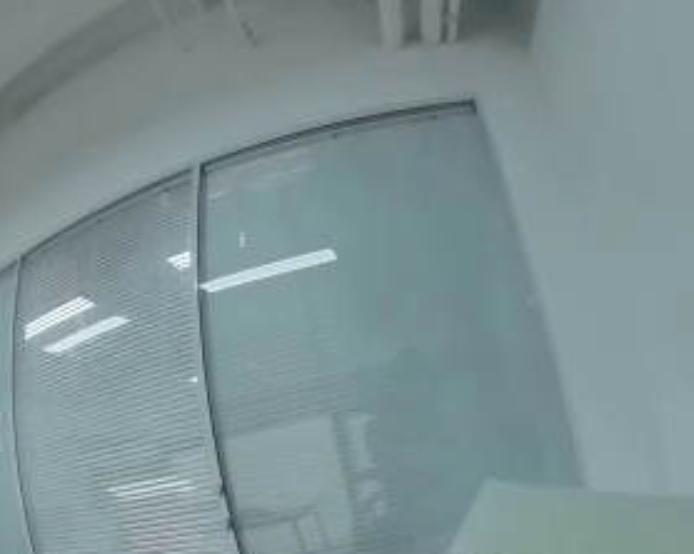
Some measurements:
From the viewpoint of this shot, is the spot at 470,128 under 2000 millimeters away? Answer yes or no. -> Yes
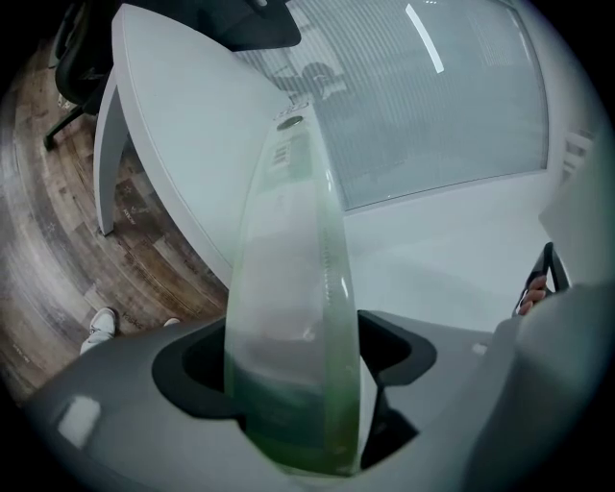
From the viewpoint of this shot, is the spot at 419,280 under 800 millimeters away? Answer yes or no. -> Yes
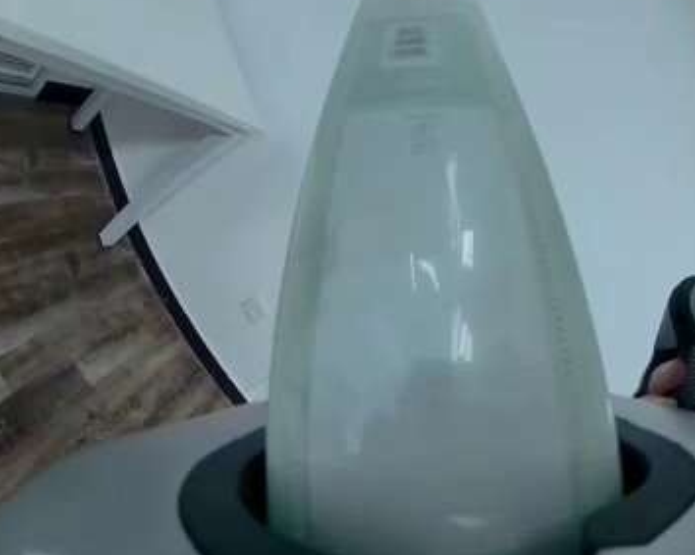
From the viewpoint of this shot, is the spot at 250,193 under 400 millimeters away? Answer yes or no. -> No
